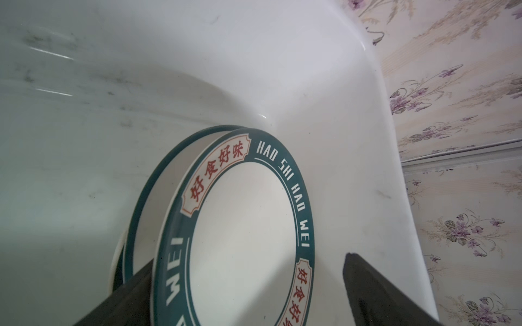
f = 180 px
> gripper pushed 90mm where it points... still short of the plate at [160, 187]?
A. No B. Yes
A
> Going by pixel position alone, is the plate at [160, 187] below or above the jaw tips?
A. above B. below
A
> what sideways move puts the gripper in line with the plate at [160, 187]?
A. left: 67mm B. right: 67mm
A
